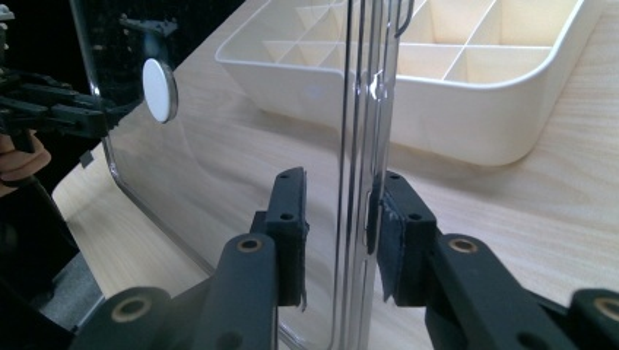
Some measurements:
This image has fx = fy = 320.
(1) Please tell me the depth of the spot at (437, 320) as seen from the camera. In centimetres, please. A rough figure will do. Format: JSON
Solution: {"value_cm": 7}
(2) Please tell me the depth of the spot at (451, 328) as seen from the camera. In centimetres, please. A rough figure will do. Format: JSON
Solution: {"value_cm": 6}
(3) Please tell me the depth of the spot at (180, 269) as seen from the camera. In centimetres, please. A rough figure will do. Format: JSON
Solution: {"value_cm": 28}
